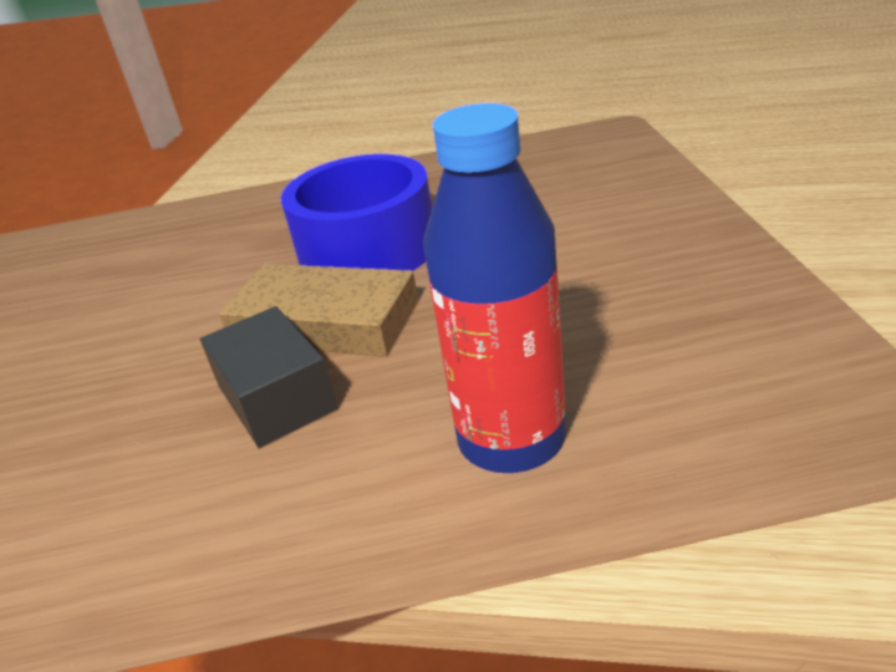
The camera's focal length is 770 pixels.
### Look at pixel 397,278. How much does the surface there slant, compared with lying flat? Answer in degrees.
1

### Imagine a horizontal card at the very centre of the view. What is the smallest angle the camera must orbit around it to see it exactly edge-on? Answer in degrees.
36

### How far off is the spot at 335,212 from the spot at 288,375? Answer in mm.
203

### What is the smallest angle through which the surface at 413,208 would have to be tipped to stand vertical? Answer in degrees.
0

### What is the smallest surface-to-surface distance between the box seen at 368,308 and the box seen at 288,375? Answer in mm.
4

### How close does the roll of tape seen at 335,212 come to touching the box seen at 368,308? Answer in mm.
10

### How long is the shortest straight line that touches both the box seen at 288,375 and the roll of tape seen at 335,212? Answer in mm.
68

